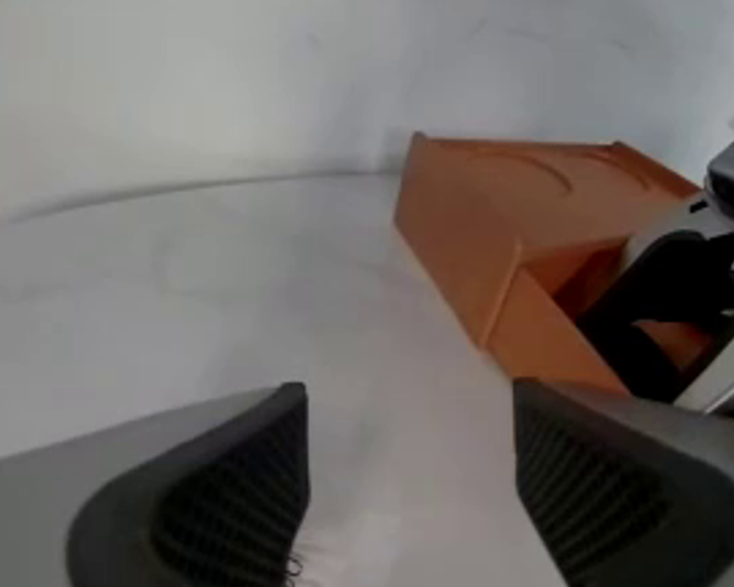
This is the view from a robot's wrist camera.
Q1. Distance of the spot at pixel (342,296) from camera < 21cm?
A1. nope

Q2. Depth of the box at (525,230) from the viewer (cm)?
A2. approx. 21.7cm

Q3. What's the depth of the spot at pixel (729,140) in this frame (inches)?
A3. approx. 19.2in

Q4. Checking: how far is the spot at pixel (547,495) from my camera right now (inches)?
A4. approx. 3.4in

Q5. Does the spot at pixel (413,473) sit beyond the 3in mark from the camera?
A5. yep

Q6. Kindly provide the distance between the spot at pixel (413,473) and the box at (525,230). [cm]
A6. approx. 13.7cm

